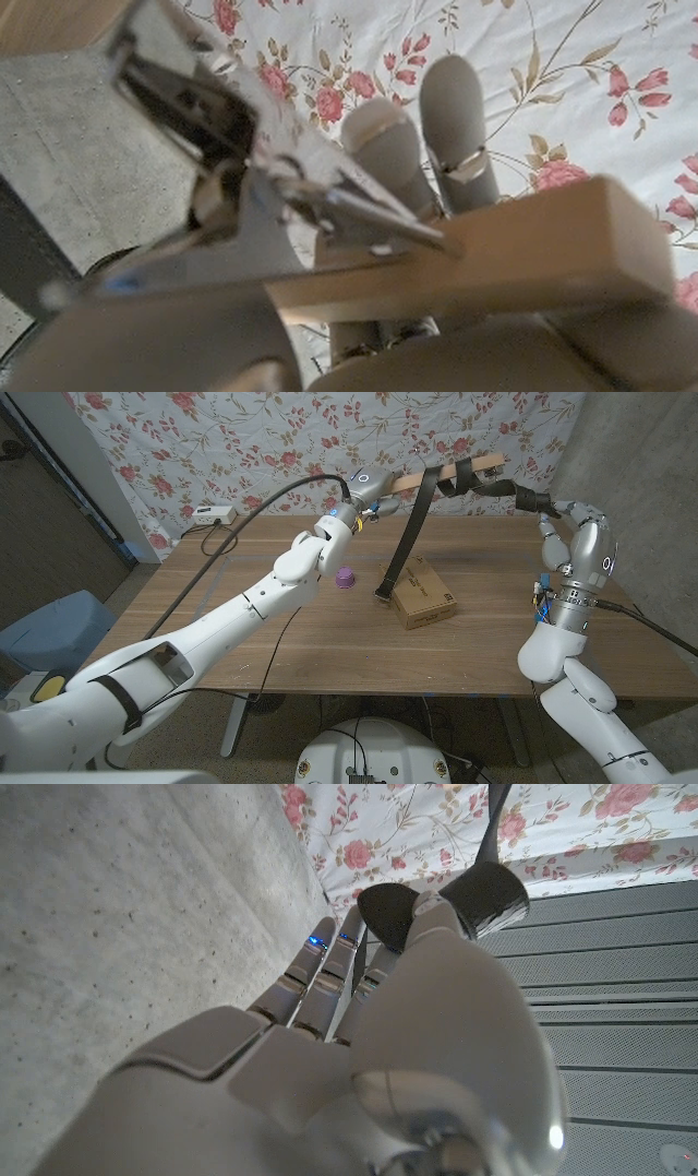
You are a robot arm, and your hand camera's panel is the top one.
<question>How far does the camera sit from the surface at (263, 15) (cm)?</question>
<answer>60.3</answer>
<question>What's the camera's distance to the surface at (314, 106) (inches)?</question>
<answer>24.2</answer>
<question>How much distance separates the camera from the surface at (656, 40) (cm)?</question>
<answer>36.7</answer>
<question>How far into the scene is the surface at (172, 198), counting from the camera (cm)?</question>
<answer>84.9</answer>
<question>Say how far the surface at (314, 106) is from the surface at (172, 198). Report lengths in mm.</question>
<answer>428</answer>
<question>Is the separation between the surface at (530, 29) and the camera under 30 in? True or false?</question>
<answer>True</answer>
